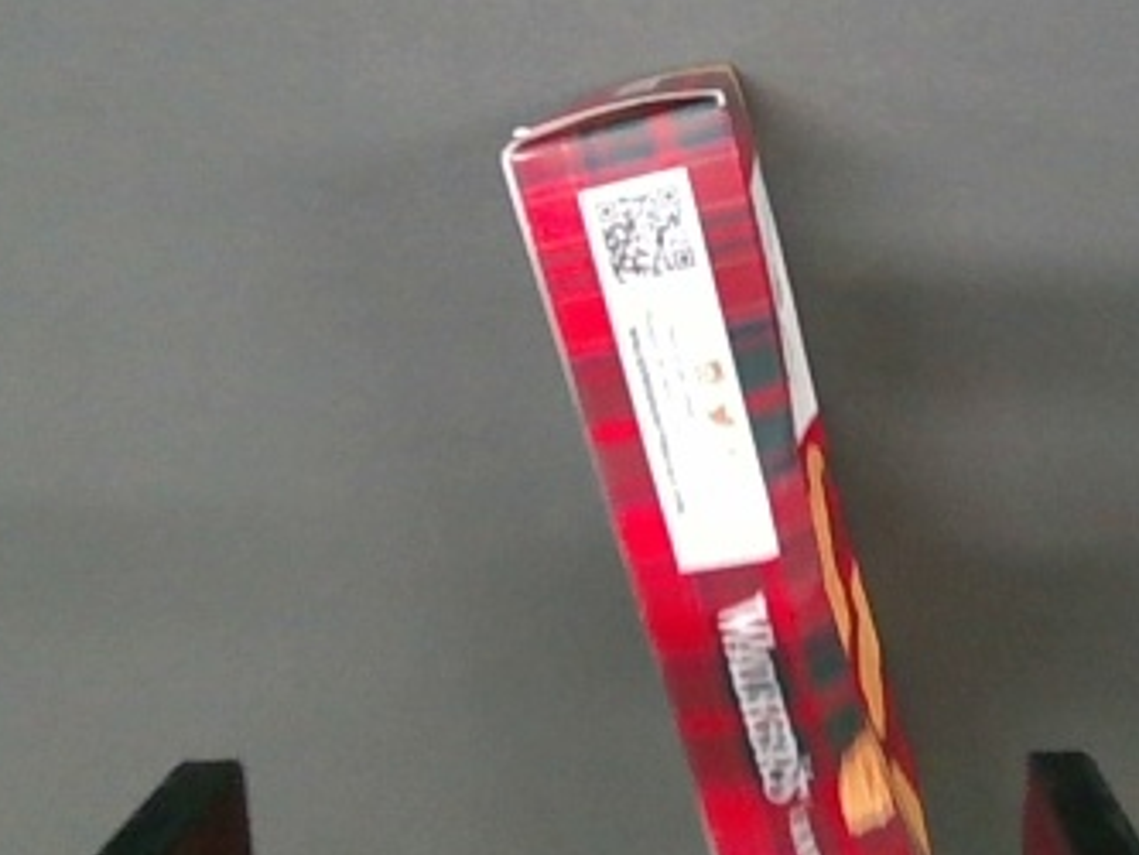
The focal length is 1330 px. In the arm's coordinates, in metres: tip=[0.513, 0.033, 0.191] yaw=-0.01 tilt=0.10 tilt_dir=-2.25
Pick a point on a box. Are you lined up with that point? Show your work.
Box: at (733, 531)
Where the gripper would land: (679, 530)
Offset right in the picture ~ 0.009 m
Offset up in the picture ~ 0.000 m
Picture right, in the arm's axes = (cos(yaw), sin(yaw)) = (cos(-0.01), sin(-0.01)) = (1.000, -0.010)
Picture up, in the arm's axes = (-sin(yaw), cos(yaw)) = (0.010, 1.000)
Move = offset right * picture right + offset up * picture up = 0.009 * (1.000, -0.010) + 0.000 * (0.010, 1.000) = (0.009, 0.000) m
Goal = tip + move = (0.513, 0.033) + (0.009, 0.000) = (0.522, 0.033) m
Distance to move = sqrt(0.009**2 + 0.000**2) = 0.009 m
Lined up (within 0.02 m)? 0.009 < 0.02, so yes
